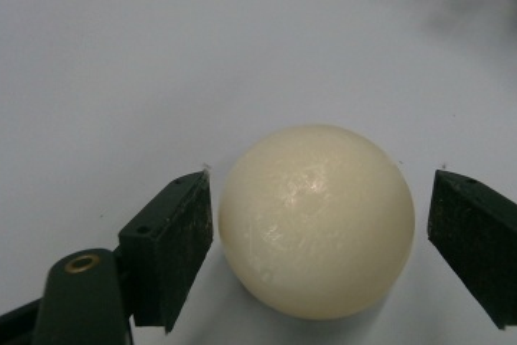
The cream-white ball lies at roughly 96 millimeters from the camera.
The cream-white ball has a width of 61 millimeters.
